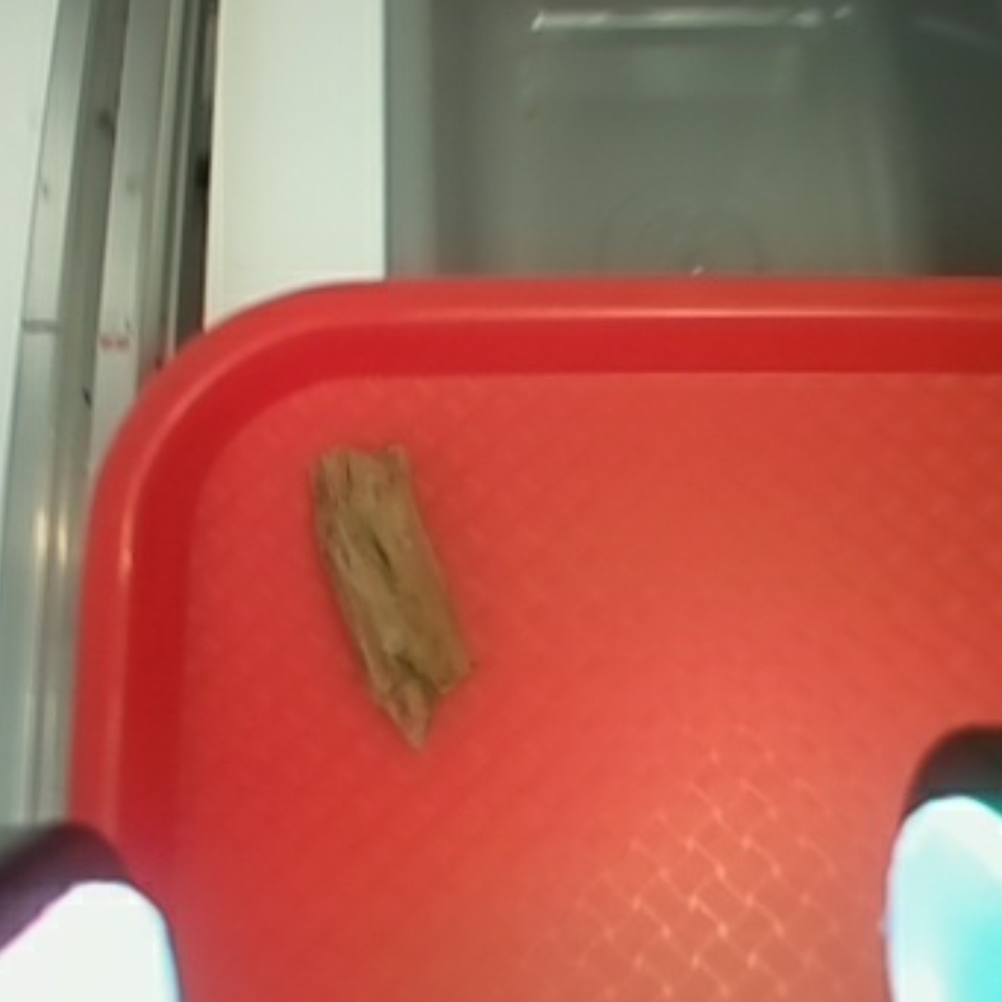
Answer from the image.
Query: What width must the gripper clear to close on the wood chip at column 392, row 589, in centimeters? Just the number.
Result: 2.3
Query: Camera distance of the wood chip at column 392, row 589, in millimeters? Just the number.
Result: 197
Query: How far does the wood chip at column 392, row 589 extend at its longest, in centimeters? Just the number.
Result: 6.1
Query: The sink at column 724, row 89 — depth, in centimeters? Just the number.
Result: 27.5
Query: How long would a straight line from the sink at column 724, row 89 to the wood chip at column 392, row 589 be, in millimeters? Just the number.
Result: 181
